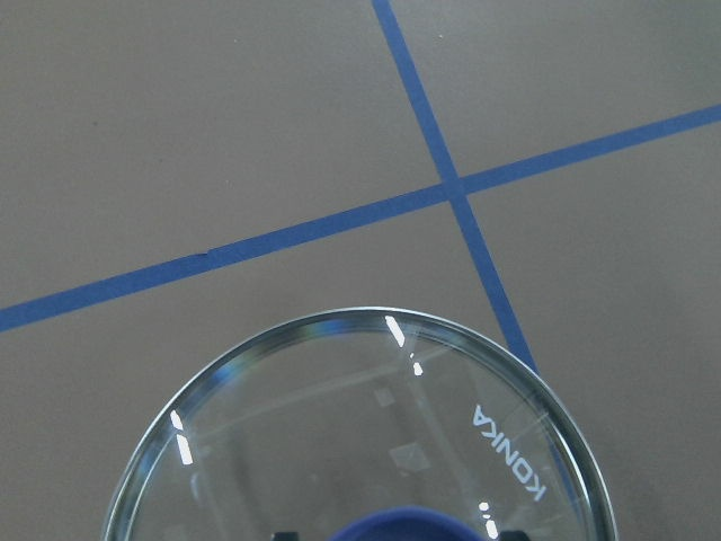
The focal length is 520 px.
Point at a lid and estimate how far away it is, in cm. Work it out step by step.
Location: (321, 438)
Edge pixels: (152, 424), (573, 424)
Apparent size = 573 − 152 = 421 px
Physical size ≈ 16.2 cm
Distance = focal length × physical size ÷ apparent size = 520 × 16.2 ÷ 421 = 20.0 cm
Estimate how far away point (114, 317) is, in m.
0.24
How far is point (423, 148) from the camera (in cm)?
28.5
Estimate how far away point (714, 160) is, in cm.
31.4
